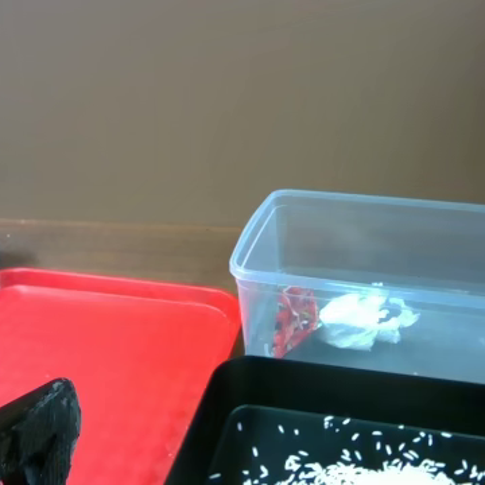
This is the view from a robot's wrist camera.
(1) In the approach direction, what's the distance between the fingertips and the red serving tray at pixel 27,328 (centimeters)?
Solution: 26 cm.
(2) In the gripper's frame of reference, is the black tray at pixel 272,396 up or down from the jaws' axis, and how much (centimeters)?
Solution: 17 cm down.
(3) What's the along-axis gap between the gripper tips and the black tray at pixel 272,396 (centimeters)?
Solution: 18 cm.
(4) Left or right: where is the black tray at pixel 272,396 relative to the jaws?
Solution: Left.
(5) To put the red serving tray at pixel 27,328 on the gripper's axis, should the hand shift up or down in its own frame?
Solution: Down.
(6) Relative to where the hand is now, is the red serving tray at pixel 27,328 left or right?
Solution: Left.
